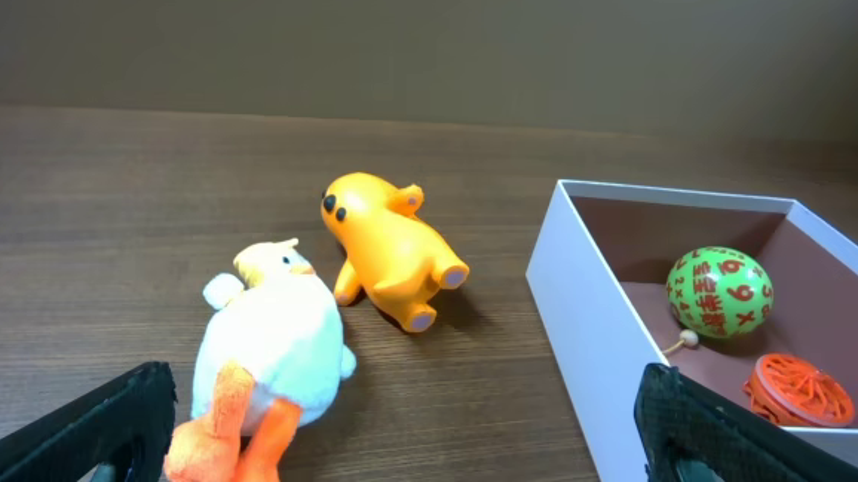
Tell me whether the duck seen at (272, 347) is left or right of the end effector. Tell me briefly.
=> Relative to the end effector, the duck seen at (272, 347) falls on the left.
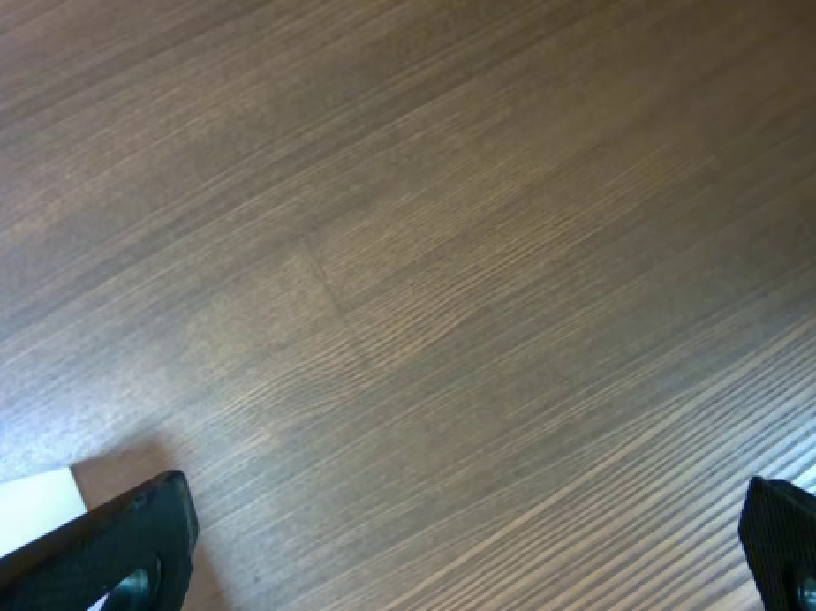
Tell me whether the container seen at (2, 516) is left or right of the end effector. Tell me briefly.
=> Relative to the end effector, the container seen at (2, 516) falls on the left.
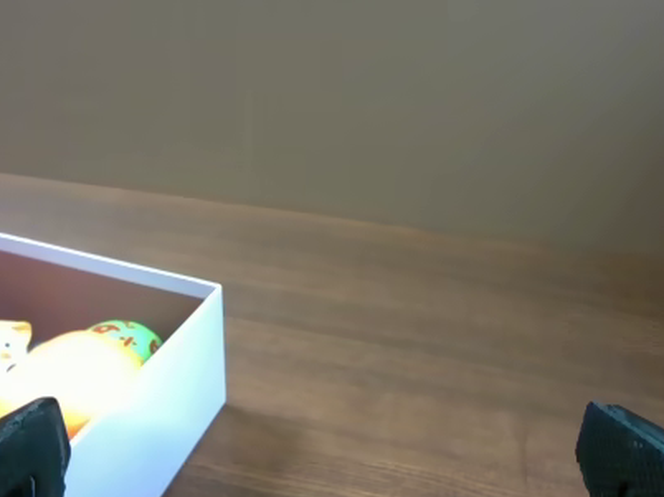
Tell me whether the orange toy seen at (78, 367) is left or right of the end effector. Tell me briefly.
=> Relative to the end effector, the orange toy seen at (78, 367) falls on the left.
